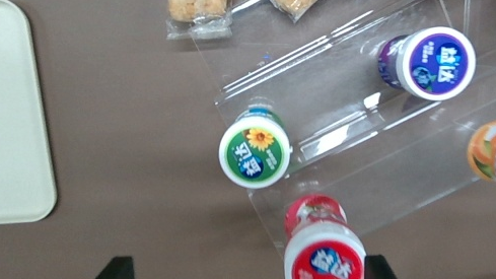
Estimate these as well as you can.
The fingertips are 0.316 meters off the table.
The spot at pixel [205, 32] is 0.043 meters above the table.
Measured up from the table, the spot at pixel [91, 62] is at 0.000 meters.
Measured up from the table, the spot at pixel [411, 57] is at 0.169 meters.
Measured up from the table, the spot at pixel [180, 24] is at 0.042 meters.
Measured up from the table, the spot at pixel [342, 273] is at 0.231 meters.
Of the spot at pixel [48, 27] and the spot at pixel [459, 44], the spot at pixel [48, 27] is lower.
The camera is 0.461 meters above the table.
